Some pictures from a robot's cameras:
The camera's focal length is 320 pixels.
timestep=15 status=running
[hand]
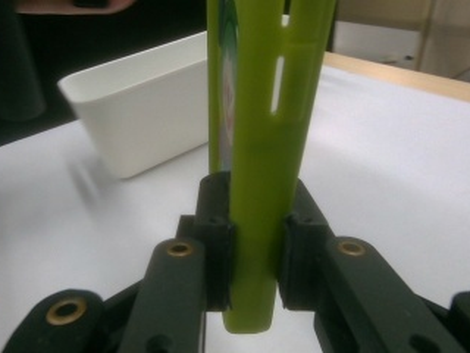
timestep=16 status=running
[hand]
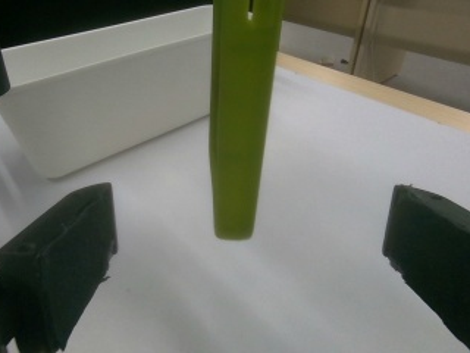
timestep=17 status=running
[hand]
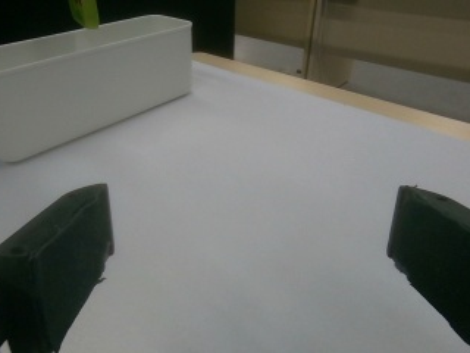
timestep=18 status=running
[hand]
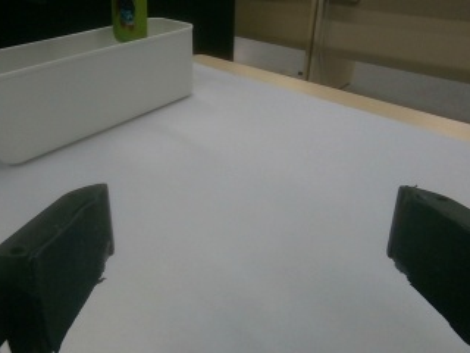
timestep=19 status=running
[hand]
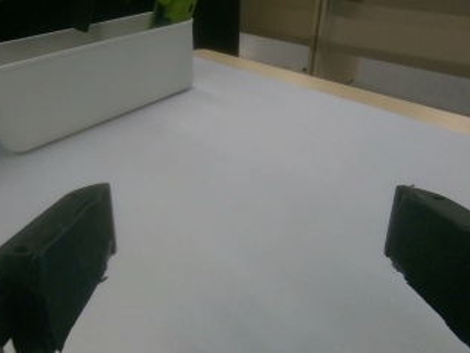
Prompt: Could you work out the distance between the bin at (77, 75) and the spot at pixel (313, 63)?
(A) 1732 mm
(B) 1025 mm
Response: A

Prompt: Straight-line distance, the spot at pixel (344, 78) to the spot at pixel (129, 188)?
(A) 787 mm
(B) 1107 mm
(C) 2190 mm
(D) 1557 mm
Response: C

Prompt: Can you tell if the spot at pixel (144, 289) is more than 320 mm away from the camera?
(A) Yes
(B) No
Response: B

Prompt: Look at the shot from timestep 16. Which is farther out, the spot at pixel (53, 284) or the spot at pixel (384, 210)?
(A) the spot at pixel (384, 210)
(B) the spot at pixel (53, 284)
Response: A

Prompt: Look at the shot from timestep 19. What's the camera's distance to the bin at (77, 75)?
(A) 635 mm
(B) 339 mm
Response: B

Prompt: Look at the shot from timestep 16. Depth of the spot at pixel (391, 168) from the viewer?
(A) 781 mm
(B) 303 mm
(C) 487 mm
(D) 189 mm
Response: B

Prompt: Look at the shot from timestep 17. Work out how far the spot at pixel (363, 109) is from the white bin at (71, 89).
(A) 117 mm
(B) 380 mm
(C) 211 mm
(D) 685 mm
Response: B

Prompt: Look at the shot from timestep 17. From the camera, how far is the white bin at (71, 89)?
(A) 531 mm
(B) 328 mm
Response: B

